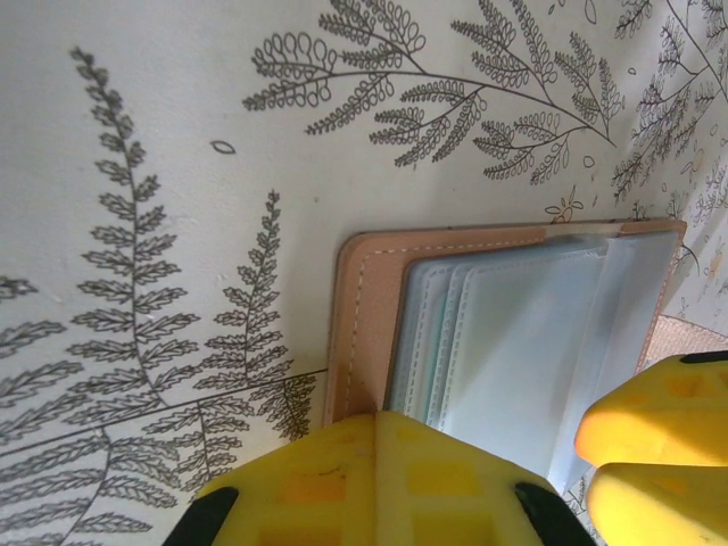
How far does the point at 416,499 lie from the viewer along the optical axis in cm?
6.0

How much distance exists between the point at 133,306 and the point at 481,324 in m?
0.07

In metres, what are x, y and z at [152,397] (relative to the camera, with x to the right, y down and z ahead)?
(-0.032, 0.018, 0.065)

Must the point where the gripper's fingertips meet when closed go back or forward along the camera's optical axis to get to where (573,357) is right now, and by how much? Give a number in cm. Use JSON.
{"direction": "forward", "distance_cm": 4.3}

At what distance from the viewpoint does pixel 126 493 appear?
6.8 centimetres

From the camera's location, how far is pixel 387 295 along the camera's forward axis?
0.08 metres

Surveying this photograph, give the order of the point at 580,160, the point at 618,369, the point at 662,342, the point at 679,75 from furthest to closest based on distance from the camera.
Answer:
the point at 662,342, the point at 618,369, the point at 679,75, the point at 580,160

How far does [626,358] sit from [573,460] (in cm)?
4.4

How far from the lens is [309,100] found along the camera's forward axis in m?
0.07

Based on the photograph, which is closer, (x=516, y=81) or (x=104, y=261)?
(x=104, y=261)

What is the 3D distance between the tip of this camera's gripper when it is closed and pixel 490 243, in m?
0.05

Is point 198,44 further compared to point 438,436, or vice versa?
point 438,436

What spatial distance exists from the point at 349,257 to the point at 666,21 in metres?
0.12

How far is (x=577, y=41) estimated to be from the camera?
0.10 meters

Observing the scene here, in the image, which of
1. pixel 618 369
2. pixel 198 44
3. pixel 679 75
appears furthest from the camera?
pixel 618 369

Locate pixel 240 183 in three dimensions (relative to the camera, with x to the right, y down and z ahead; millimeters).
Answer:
(-18, -13, 64)

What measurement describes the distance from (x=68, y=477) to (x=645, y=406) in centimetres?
12.5

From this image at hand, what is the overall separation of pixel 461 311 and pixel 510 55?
0.05 m

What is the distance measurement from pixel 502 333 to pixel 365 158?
55 mm

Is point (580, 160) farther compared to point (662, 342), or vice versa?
point (662, 342)

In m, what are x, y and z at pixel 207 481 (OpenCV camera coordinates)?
(-0.028, 0.036, 0.076)

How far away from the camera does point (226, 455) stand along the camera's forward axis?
0.08 meters

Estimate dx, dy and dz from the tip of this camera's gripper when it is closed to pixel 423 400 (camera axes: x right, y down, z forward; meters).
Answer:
(0.010, -0.007, 0.002)

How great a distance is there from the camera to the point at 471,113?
0.09 m

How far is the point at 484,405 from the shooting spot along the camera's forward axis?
0.11m

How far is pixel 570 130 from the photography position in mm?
111

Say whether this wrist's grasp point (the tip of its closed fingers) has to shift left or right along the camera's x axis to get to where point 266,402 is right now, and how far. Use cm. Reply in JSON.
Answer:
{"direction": "left", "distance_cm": 2.0}
